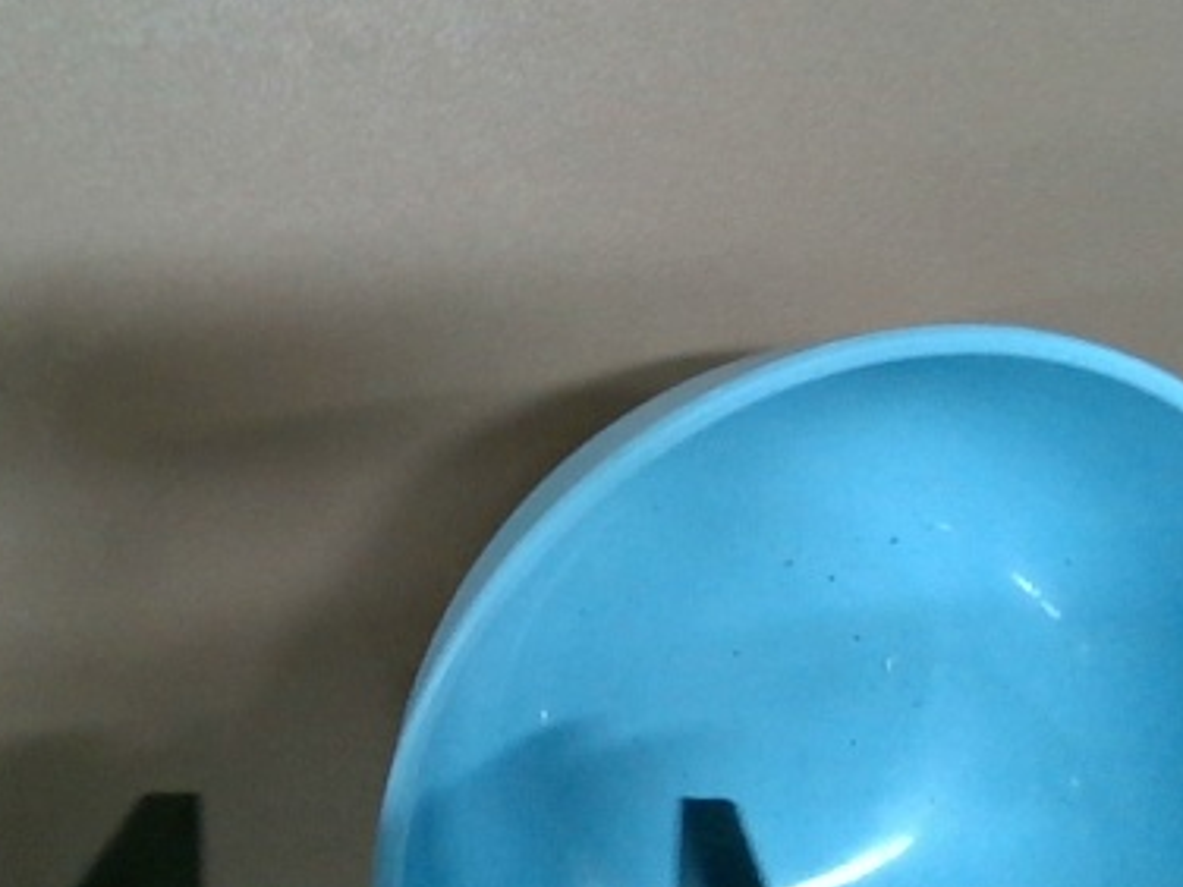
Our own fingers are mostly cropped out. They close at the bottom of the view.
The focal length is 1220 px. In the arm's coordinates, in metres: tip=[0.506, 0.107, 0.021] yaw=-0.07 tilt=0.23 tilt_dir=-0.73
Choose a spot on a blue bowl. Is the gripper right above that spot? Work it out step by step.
Blue bowl: pixel (970, 602)
Going straight down, the gripper lands at: (439, 854)
Gap right in the picture ≈ 0.088 m
Gap up in the picture ≈ 0.020 m
Picture right, in the arm's axes = (cos(yaw), sin(yaw)) = (cos(-0.07), sin(-0.07)) = (0.998, -0.070)
Picture up, in the arm's axes = (-sin(yaw), cos(yaw)) = (0.070, 0.998)
Move = gap right × picture right + gap up × picture up = 0.088 × (0.998, -0.070) + 0.020 × (0.070, 0.998) = (0.089, 0.014) m
New position = tip + move = (0.506, 0.107) + (0.089, 0.014) = (0.595, 0.121) m
Length of the move = √(0.089² + 0.014²) = 0.090 m
Lined up (within 0.02 m)? 0.090 ≥ 0.02, so no
